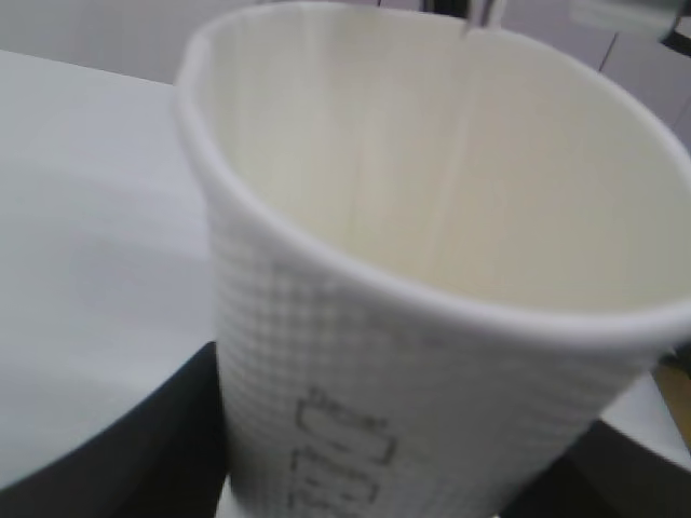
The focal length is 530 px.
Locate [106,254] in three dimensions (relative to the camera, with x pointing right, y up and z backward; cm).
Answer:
(-13.9, -0.7, -31.0)

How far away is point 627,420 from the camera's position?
286mm

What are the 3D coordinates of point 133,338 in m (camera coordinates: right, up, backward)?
(-0.106, -0.048, -0.267)

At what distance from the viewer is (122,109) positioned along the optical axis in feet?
1.481

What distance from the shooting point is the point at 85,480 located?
0.064 m

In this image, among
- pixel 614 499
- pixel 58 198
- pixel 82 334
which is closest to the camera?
pixel 614 499

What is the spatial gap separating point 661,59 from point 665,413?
467 millimetres

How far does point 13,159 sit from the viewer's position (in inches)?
14.37

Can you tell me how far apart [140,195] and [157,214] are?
23 mm

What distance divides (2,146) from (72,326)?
0.186m

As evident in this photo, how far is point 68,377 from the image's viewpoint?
0.242 metres

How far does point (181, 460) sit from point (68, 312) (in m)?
0.225

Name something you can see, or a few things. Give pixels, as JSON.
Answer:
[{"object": "cup", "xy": [432, 260]}]

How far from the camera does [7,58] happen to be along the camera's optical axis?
485 mm

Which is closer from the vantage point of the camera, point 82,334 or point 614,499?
point 614,499

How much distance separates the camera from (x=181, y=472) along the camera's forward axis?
0.078 metres

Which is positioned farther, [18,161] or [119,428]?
[18,161]

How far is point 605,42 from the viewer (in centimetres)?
59.8
